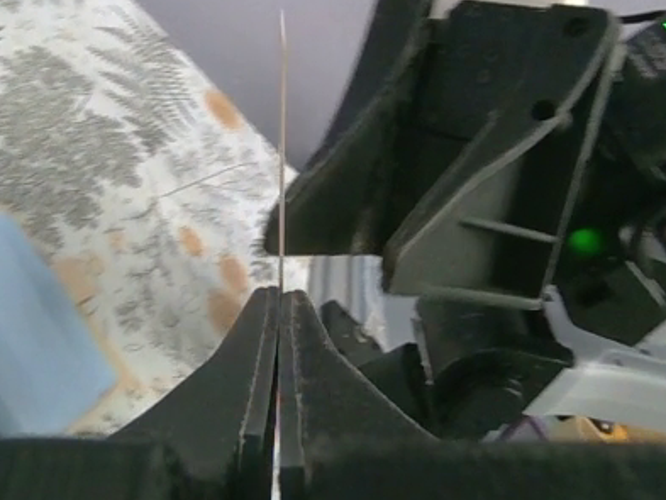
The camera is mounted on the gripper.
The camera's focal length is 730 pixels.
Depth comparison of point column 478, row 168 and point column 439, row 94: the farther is point column 439, row 94.
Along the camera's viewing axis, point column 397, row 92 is 0.255 m out.
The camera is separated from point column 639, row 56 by 0.306 m.
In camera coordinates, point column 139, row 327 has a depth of 0.382 m.
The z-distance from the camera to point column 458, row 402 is 0.415 m.
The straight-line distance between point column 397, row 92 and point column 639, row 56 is 0.120 m.
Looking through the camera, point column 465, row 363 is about 0.409 m away.
